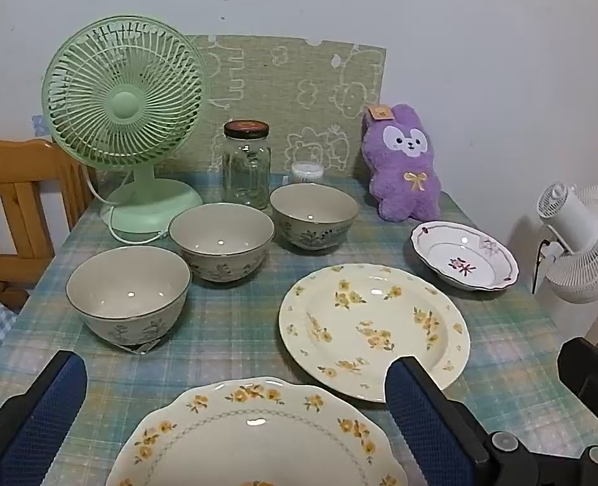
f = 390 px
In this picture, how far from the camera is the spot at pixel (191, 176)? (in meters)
Around 0.724 meters.

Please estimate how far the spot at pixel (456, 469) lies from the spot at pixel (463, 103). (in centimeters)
Somewhere around 80.0 centimeters.

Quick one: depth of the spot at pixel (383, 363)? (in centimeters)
Maybe 38.2 centimeters.

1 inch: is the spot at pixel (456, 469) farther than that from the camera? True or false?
True.

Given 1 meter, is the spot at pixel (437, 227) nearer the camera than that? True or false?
True.

